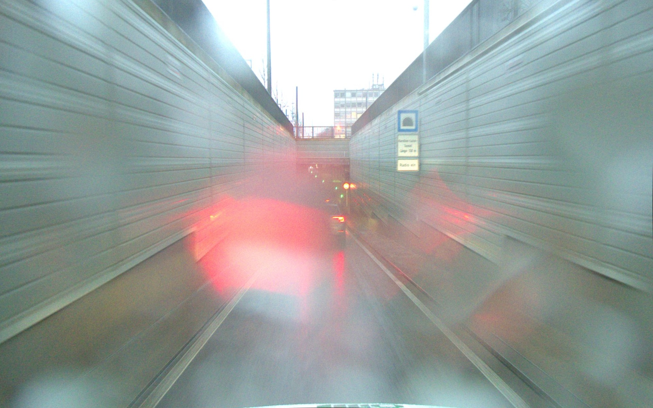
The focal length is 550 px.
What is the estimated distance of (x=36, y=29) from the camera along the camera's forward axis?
3813mm

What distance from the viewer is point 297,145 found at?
5003 cm

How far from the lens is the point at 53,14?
13.3 ft

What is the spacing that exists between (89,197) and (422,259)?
1138 cm

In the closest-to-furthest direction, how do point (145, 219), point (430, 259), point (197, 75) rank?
point (145, 219) → point (197, 75) → point (430, 259)

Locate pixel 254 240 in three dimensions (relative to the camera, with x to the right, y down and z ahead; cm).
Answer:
(-238, 116, 1683)

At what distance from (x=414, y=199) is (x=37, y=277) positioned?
13700 mm

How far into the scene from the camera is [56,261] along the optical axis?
4042 millimetres

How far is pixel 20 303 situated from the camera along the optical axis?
358 cm

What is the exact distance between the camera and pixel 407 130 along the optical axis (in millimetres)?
15023

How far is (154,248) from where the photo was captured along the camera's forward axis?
6.54m

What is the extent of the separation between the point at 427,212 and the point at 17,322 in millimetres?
12361

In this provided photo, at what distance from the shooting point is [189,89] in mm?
8466

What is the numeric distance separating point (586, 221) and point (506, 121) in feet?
9.04

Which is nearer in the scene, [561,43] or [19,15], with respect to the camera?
[19,15]

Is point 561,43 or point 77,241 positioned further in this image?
point 561,43

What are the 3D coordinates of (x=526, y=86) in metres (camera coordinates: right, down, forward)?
(2.68, -1.50, 7.58)

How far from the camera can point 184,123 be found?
803cm

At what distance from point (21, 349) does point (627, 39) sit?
5.55 metres

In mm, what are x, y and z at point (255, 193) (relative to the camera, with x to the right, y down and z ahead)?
(-2393, -199, 17163)

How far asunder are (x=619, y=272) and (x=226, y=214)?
8.35m

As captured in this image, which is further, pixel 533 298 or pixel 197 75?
pixel 197 75

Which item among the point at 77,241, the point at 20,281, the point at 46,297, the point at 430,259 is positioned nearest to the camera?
the point at 20,281
